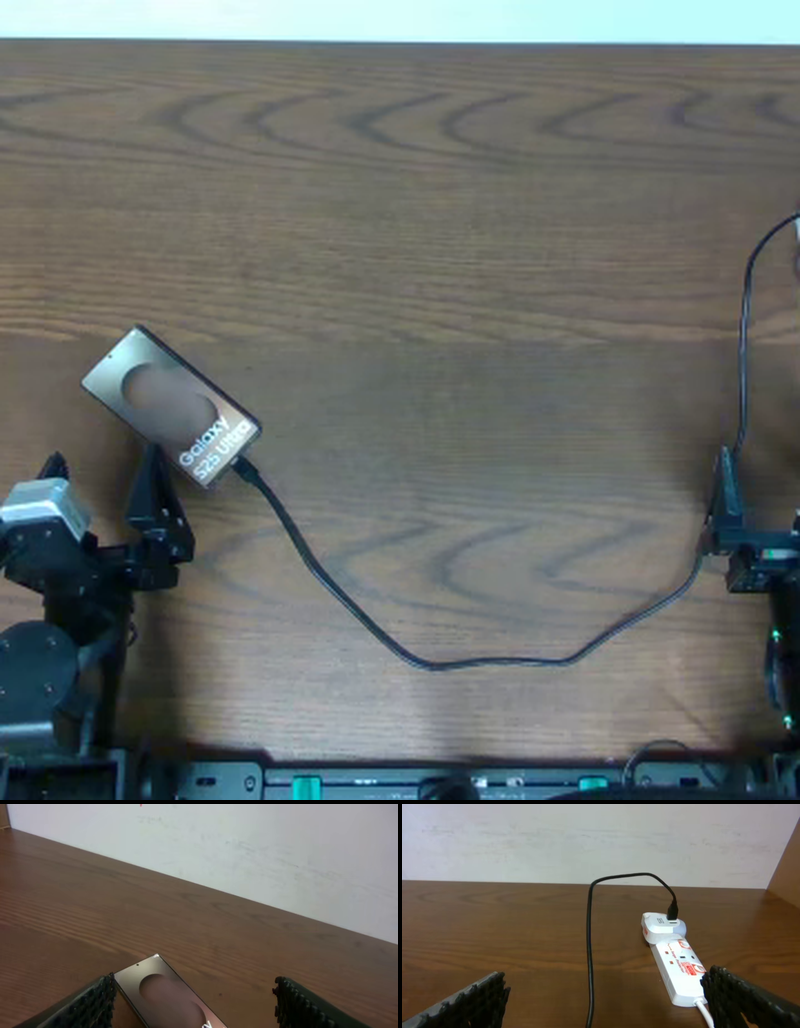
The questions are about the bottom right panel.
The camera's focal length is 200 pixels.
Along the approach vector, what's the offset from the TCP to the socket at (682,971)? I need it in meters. ~0.161 m
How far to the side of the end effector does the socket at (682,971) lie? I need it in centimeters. right by 12.0 cm
